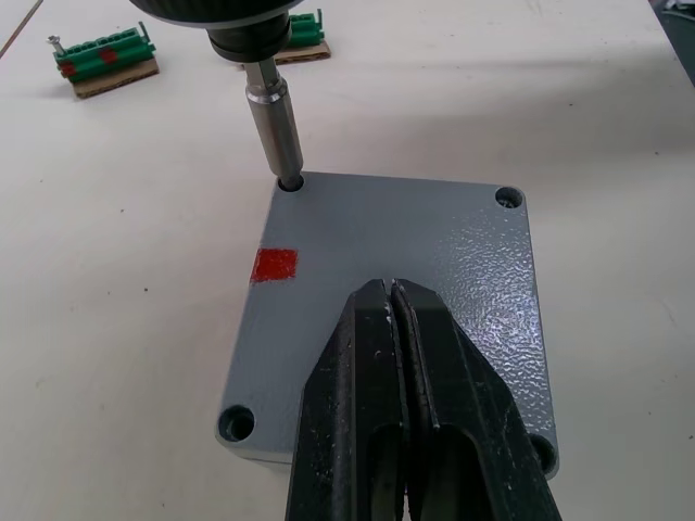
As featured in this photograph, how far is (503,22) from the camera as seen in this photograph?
264 mm

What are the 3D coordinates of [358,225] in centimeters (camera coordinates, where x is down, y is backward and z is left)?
(-0.9, -11.5, -0.3)

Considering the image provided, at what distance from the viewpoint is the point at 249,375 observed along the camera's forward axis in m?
0.094

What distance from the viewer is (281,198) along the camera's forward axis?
11.9 centimetres

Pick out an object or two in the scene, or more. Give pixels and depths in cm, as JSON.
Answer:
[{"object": "lid", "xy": [375, 241], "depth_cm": 11.2}]

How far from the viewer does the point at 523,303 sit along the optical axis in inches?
3.98

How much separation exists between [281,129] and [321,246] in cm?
3.1

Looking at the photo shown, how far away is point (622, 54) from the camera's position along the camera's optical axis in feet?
0.815

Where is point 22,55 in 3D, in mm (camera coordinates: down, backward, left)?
(-115, -241, 187)

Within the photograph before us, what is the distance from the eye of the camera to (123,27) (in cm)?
25.5

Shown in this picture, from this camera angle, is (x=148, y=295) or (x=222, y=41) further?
(x=148, y=295)

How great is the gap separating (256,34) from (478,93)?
0.173m

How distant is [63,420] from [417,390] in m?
0.135

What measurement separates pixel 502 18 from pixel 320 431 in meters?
0.287

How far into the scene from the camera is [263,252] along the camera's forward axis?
0.110 metres

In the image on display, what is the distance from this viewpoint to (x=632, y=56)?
0.247 metres

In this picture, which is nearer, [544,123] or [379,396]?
[379,396]

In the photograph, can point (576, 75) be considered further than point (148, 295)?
Yes
